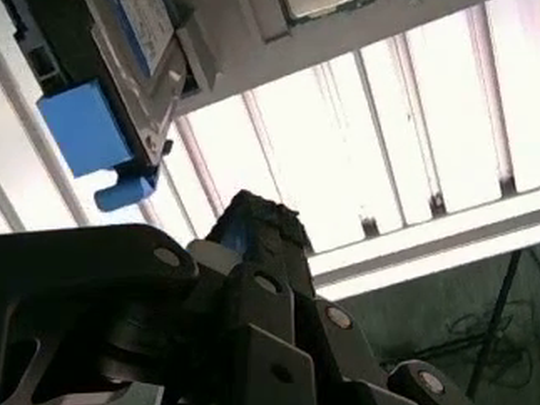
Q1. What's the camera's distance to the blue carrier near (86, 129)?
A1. 7.9 inches

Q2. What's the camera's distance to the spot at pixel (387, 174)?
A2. 15.2 inches

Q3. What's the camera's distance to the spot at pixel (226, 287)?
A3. 4.7 inches

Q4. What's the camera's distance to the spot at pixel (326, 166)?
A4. 15.1 inches

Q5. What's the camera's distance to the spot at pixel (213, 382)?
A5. 3.8 inches

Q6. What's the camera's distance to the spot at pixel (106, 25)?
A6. 8.0 inches

